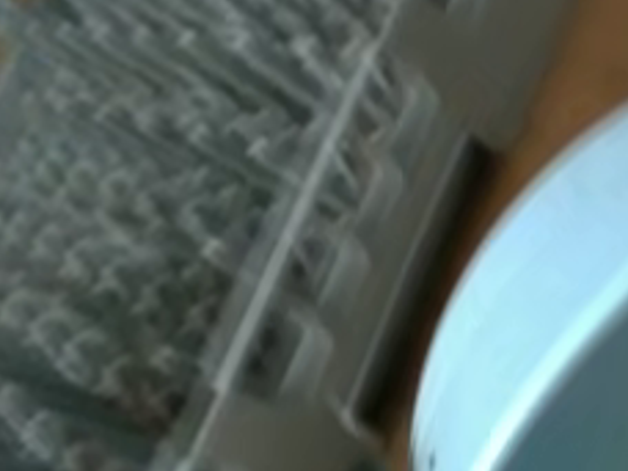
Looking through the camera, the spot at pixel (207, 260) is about 54.2 cm away.
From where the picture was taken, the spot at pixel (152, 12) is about 56.2 cm away.
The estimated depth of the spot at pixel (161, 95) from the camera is 53.0 cm.
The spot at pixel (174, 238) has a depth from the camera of 56.9 cm.
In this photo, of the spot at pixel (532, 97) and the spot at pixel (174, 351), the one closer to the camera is the spot at pixel (532, 97).
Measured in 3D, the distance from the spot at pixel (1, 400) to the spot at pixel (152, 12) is 27.6 cm.
